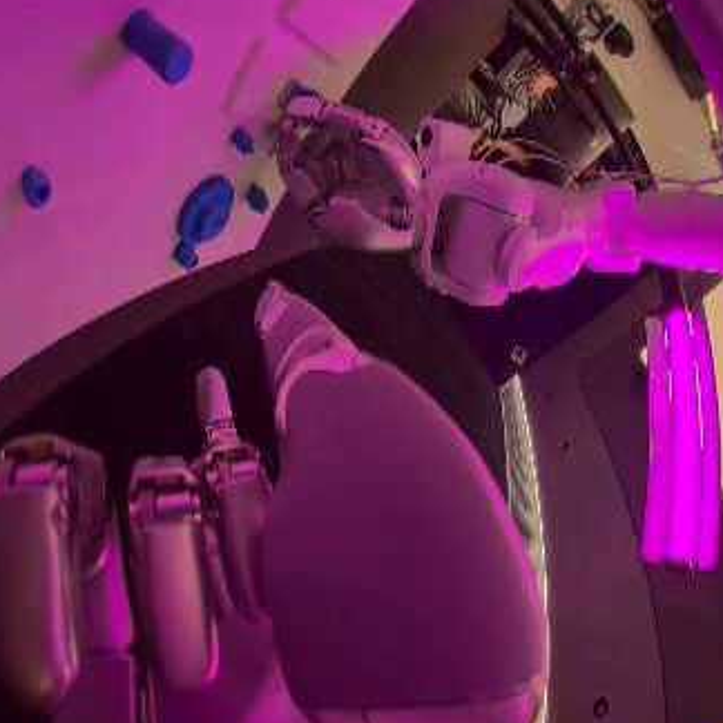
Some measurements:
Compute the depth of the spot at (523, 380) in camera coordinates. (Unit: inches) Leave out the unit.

102.3

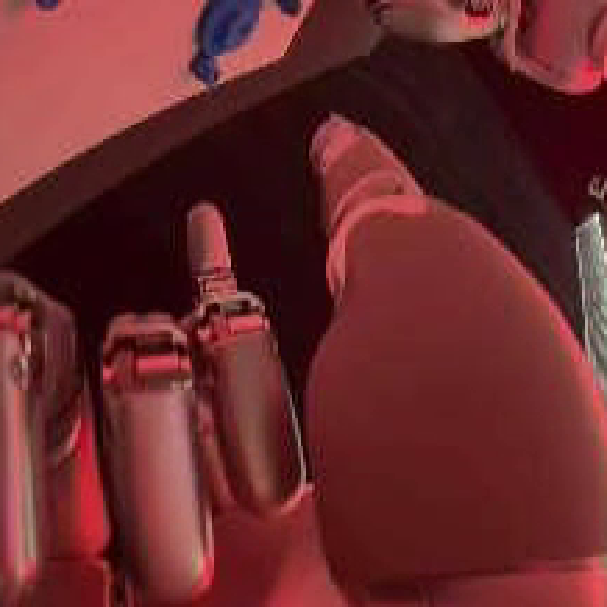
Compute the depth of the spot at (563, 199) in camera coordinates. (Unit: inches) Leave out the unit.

89.9

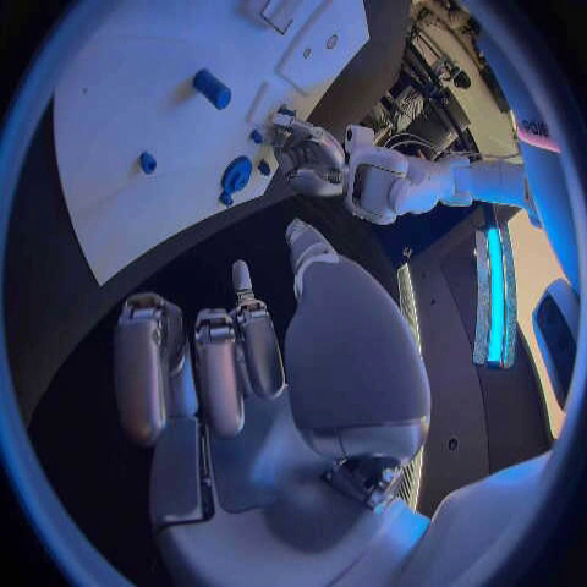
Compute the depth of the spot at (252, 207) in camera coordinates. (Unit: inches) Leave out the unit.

17.6

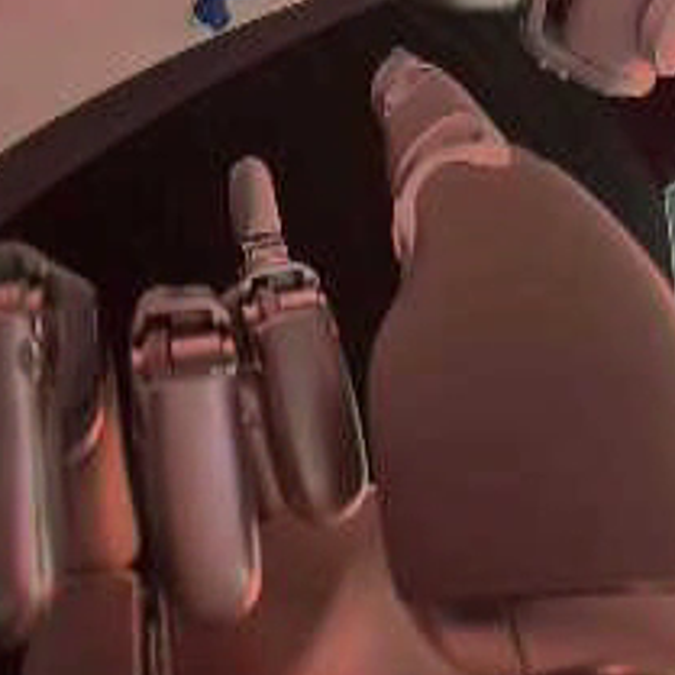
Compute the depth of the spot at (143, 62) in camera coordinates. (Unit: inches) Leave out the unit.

10.0

